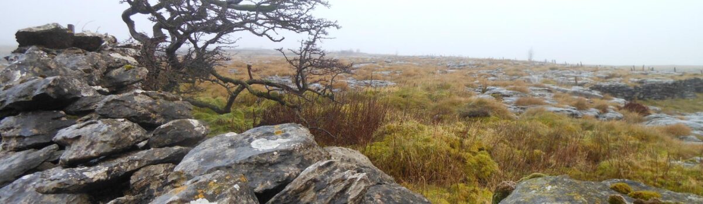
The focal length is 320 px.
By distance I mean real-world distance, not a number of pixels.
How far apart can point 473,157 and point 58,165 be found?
600cm

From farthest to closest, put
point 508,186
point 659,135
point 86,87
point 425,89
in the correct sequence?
point 425,89 → point 659,135 → point 86,87 → point 508,186

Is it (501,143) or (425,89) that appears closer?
(501,143)

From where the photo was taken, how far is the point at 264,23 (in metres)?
7.97

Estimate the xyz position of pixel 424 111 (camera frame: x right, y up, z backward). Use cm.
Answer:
(235, -31, -1018)

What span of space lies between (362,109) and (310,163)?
417 centimetres

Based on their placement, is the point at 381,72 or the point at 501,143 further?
the point at 381,72

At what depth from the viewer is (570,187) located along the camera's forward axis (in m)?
2.69

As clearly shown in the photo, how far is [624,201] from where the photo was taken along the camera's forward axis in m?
2.40

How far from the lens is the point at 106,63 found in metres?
5.33

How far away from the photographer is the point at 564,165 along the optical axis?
620 cm

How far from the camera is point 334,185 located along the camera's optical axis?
2.45 metres

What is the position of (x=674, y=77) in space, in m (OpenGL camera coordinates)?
(22.58, 1.74, -22.11)

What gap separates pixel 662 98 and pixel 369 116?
2083cm

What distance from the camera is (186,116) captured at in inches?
178

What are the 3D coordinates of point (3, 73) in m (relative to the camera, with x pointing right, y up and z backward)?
(-4.74, 0.39, -4.32)

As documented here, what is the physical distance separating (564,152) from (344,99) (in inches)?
204

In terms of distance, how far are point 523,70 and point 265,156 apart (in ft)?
102

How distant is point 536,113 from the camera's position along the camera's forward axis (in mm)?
11414

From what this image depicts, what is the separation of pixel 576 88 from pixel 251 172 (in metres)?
21.7

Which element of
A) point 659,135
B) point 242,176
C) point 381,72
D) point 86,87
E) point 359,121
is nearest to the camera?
point 242,176

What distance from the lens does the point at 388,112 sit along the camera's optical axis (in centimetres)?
814
